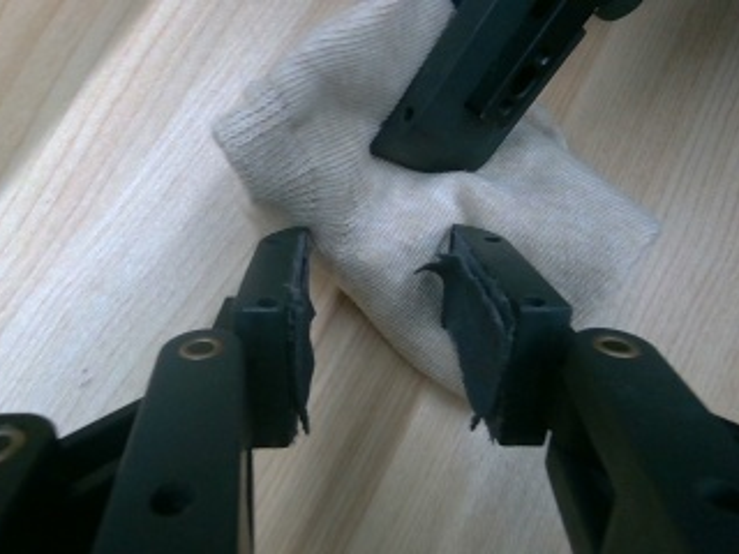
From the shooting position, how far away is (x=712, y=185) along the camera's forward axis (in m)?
0.135

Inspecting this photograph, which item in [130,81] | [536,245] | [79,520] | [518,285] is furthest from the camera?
[130,81]

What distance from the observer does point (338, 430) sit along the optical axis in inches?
4.49

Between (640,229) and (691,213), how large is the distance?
0.037m

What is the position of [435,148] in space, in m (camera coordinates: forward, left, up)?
(0.105, -0.014, 0.027)

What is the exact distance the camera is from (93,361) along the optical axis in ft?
0.372

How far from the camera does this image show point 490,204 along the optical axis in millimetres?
106

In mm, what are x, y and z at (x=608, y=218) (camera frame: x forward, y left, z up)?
(108, -50, 12)

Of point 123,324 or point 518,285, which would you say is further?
point 123,324

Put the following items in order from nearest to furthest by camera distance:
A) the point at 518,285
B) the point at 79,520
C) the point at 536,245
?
1. the point at 79,520
2. the point at 518,285
3. the point at 536,245

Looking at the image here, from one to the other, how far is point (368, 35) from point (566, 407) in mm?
82

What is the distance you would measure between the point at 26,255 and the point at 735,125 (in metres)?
0.188

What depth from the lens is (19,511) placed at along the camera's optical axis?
0.048 meters

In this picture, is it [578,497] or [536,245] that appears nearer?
[578,497]

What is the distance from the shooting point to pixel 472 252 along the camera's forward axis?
0.091 meters

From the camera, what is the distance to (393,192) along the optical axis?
10.5 centimetres

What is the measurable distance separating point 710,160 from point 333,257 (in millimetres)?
107

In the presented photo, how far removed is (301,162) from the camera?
96mm

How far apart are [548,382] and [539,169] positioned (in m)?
0.055

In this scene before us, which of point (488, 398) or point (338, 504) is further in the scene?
point (338, 504)

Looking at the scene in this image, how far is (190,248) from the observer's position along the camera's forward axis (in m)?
0.121

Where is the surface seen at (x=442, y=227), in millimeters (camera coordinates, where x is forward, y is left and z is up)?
(103, -15, 10)

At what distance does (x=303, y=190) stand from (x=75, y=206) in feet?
0.214
